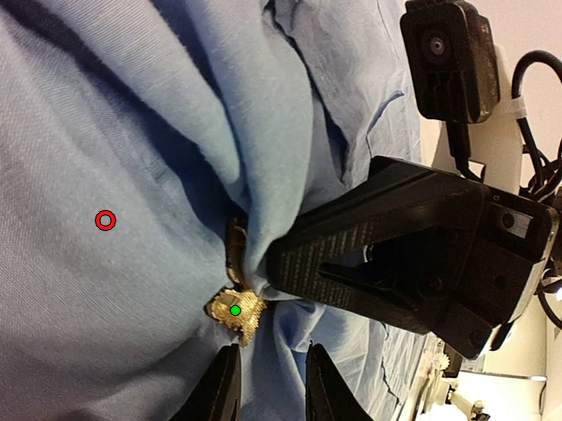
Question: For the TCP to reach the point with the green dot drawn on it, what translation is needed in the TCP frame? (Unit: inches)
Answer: left by 0.5 inches, up by 0.6 inches and forward by 0.3 inches

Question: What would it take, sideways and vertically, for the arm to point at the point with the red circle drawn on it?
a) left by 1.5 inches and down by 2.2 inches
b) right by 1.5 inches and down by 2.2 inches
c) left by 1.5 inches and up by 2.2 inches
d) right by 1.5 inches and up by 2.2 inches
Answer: c

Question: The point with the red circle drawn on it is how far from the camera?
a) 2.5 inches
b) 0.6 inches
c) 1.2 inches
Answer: a

